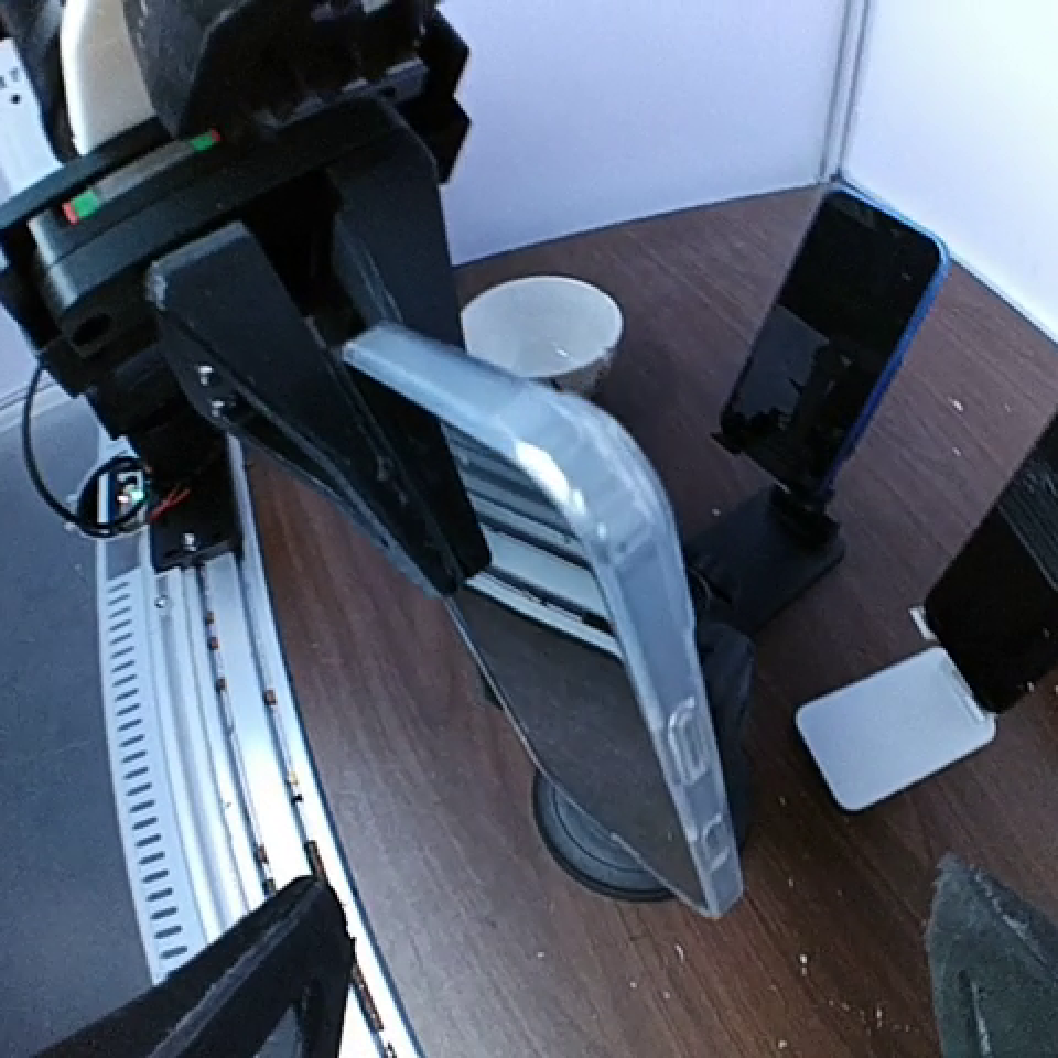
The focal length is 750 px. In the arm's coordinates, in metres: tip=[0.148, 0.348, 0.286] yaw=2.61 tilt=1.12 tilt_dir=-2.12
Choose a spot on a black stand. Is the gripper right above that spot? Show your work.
Black stand: at (761, 556)
Where the gripper would land: (623, 1016)
Offset right in the picture ≈ 0.087 m
Offset up in the picture ≈ 0.263 m
Picture right, in the arm's axes = (cos(yaw), sin(yaw)) = (cos(2.61), sin(2.61)) = (-0.862, 0.507)
Picture up, in the arm's axes = (-sin(yaw), cos(yaw)) = (-0.507, -0.862)
Move = offset right × picture right + offset up × picture up = 0.087 × (-0.862, 0.507) + 0.263 × (-0.507, -0.862) = (-0.208, -0.183) m
New position = tip + move = (0.148, 0.348) + (-0.208, -0.183) = (-0.060, 0.165) m
Length of the move = √((-0.208)² + (-0.183)²) = 0.277 m
Lined up (within 0.02 m)? 0.277 ≥ 0.02, so no
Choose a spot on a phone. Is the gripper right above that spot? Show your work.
Phone: at (860, 287)
Where the gripper would land: (623, 1016)
Offset right in the picture ≈ 0.110 m
Offset up in the picture ≈ 0.273 m
Picture right, in the arm's axes = (cos(yaw), sin(yaw)) = (cos(2.61), sin(2.61)) = (-0.862, 0.507)
Picture up, in the arm's axes = (-sin(yaw), cos(yaw)) = (-0.507, -0.862)
Move = offset right × picture right + offset up × picture up = 0.110 × (-0.862, 0.507) + 0.273 × (-0.507, -0.862) = (-0.233, -0.180) m
New position = tip + move = (0.148, 0.348) + (-0.233, -0.180) = (-0.085, 0.168) m
Length of the move = √((-0.233)² + (-0.180)²) = 0.294 m
Lined up (within 0.02 m)? 0.294 ≥ 0.02, so no
